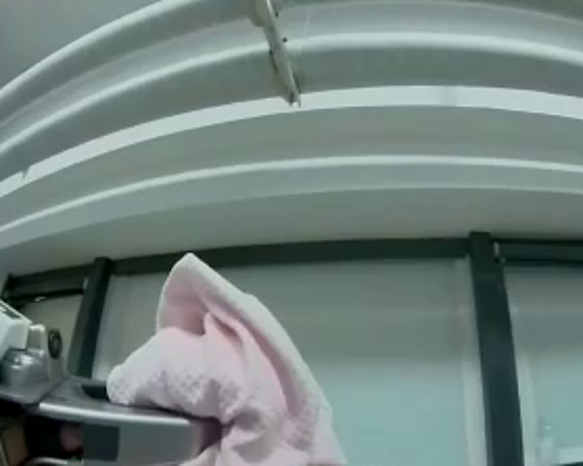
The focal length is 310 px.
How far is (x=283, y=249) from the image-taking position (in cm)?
126.1

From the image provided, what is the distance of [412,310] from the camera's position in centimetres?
103.4

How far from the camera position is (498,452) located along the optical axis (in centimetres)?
63.4

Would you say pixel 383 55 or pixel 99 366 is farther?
pixel 99 366

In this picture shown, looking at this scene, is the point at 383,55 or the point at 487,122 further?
the point at 487,122

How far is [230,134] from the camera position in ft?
3.698

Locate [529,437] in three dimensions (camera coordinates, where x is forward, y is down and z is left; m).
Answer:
(0.655, 0.624, -0.724)

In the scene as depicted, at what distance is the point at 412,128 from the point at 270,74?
1.520 ft

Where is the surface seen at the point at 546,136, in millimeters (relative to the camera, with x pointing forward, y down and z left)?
(865, -383, -827)

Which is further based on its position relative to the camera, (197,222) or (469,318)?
(197,222)

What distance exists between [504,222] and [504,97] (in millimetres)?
425

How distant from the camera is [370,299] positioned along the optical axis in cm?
110.1

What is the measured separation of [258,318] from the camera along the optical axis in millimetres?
181

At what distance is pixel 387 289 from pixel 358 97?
2.176ft

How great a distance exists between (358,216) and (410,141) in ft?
1.022

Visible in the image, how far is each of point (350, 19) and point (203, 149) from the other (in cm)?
64.9

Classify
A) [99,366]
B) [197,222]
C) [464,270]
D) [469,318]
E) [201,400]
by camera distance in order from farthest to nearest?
1. [99,366]
2. [197,222]
3. [464,270]
4. [469,318]
5. [201,400]

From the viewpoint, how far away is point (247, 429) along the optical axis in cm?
14.7

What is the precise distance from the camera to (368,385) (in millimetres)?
941

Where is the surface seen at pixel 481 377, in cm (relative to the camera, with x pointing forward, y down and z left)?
(79.0, 44.0, -58.4)

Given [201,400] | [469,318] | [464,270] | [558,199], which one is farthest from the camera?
[464,270]

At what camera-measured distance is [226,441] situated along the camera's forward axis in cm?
14.7

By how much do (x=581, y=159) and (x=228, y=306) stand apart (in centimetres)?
127.6
